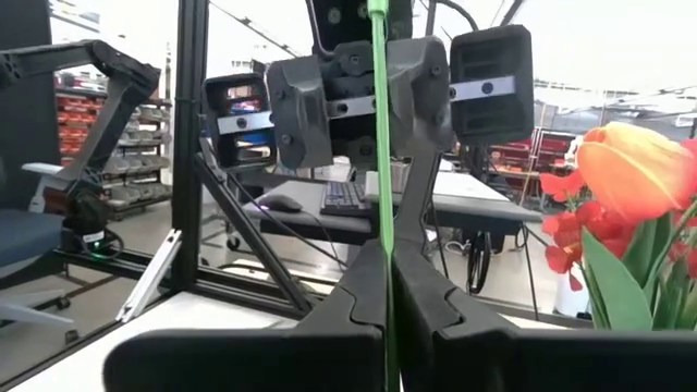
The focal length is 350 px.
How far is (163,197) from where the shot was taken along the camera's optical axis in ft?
12.004

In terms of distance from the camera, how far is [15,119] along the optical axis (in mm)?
1976

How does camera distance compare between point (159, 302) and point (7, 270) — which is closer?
point (159, 302)

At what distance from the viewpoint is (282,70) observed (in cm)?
18.2

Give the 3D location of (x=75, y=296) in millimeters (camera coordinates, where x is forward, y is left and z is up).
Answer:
(1990, 1591, -567)

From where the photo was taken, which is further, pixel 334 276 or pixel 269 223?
pixel 269 223

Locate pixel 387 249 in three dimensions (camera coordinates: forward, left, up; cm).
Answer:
(9.6, -0.9, -1.4)

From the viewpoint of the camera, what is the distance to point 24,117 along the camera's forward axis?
202.8 cm

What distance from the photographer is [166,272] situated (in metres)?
0.576

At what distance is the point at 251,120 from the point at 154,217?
12.292 ft

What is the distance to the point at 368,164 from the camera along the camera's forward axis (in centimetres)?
21.3

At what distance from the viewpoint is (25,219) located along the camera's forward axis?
5.777 feet

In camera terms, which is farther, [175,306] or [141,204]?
[141,204]

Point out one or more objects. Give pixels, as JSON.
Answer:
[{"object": "thin green stem", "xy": [383, 164]}]

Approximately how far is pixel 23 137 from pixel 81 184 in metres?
2.003

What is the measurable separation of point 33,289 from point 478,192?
2483 mm

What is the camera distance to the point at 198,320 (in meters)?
0.509

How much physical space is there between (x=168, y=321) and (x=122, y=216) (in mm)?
3454
